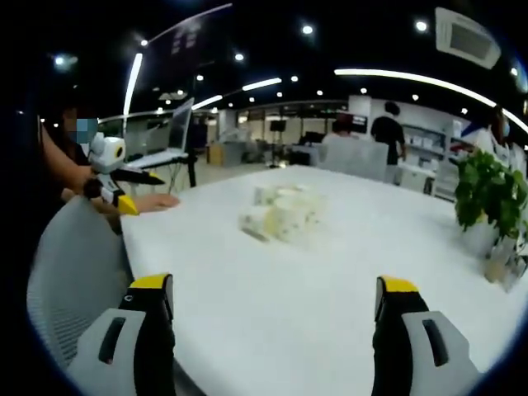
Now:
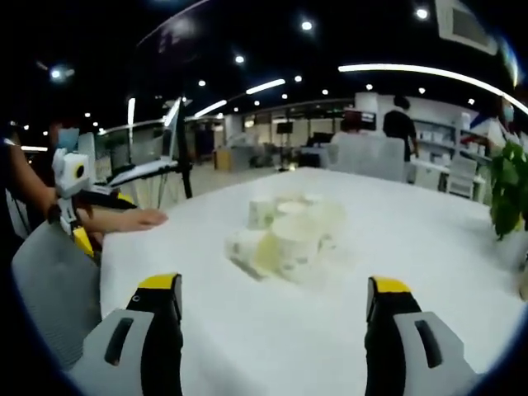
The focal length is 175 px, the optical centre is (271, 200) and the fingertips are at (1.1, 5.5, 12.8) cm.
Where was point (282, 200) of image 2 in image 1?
[281, 188]
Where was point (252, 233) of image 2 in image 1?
[259, 208]
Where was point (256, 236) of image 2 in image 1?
[264, 209]
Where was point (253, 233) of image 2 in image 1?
[260, 208]
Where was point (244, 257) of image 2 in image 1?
[254, 226]
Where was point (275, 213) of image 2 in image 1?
[275, 196]
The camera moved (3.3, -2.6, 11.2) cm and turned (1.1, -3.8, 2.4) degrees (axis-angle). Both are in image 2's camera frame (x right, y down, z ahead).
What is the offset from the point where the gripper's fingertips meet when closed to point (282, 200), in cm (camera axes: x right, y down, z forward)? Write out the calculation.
In image 1: (281, 188)
Lens distortion: small
Corrected for the turn = (281, 188) rotated by (-1.1, 3.8, -2.4) degrees = (292, 191)
Shift in x = 292 - 282 = 10 px
Pixels from centre = 292 - 271 = 21 px
Depth = (focal length * move right - pixels from centre * move ahead) / shift = (175 * 3.3 - 21 * 11.2) / 10 = (577.5 - 235.2) / 10 = 342.3 / 10 = 34.2 cm
Right of the camera = (x - centre x) * depth / focal length = (282 - 271) * 34.2 / 175 = 2.1 cm
Down from the camera = (y - centre y) * depth / focal length = (200 - 200) * 34.2 / 175 = 0.0 cm
Offset = (right, down, depth) - fingertips = (2.1, 0.0, 34.2) - (1.1, 5.5, 12.8) = (1.0, -5.5, 21.4) cm
Would closing now pinch that exact spot? no
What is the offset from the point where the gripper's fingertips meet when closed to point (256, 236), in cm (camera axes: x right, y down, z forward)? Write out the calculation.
In image 1: (264, 209)
Lens distortion: small
Corrected for the turn = (264, 209) rotated by (-1.1, 3.8, -2.4) degrees = (276, 212)
Shift in y = 212 - 236 = -24 px
Pixels from centre = 212 - 200 = 12 px
Depth = (focal length * move down - pixels from centre * move ahead) / shift = (175 * (-2.6) - 12 * 11.2) / (-24) = (-455 - 134.4) / (-24) = -589.4 / (-24) = 24.6 cm
Right of the camera ~ -2.1 cm
Down from the camera ~ 5.2 cm
Offset = (right, down, depth) - fingertips = (-2.1, 5.2, 24.6) - (1.1, 5.5, 12.8) = (-3.2, -0.3, 11.8) cm
Would closing now pinch that exact spot? no
